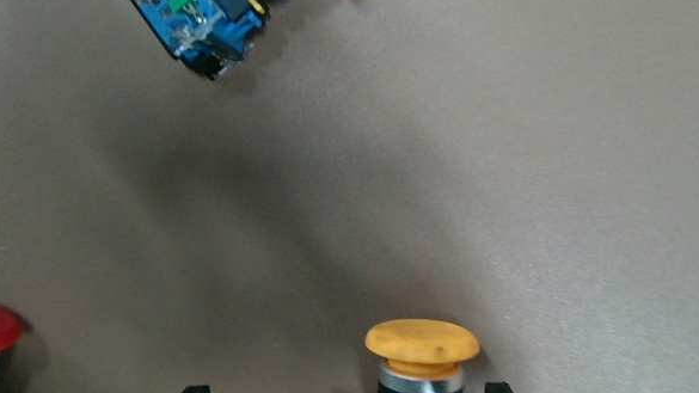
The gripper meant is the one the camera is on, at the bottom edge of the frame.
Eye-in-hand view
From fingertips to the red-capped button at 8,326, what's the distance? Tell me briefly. 14.4 cm.
